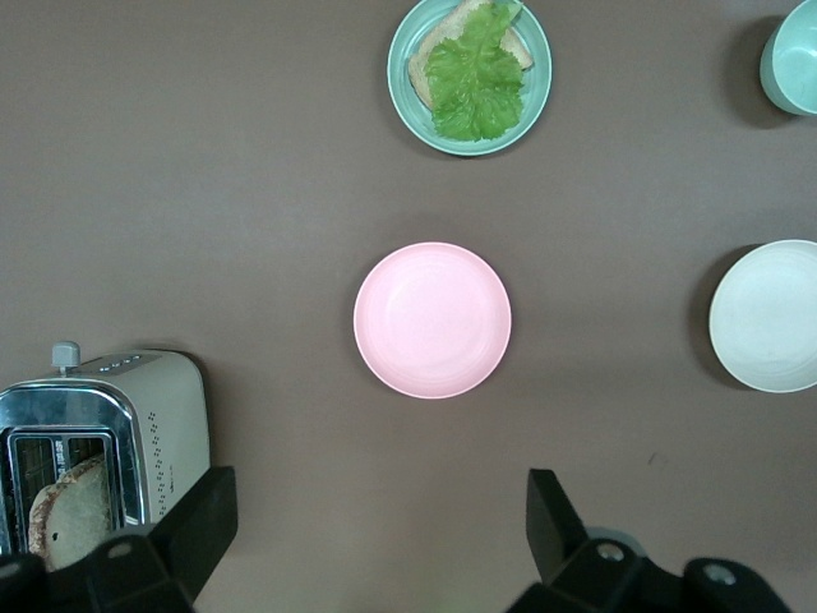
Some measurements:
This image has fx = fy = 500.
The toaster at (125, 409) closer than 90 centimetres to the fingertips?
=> Yes.
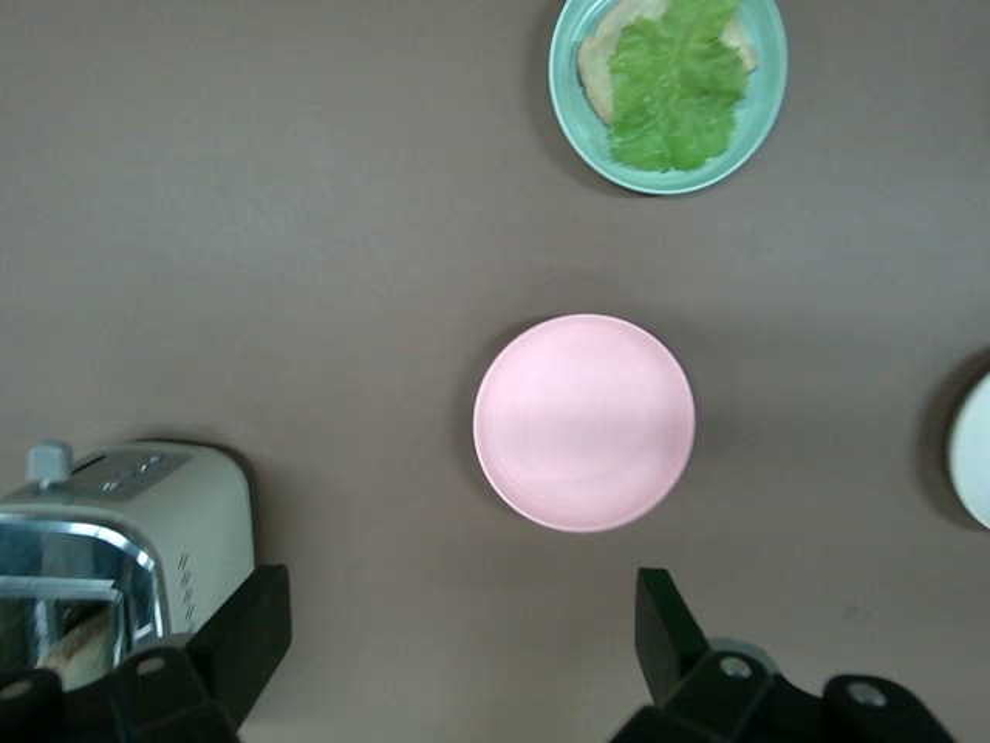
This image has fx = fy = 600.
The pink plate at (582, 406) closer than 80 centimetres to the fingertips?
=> Yes.
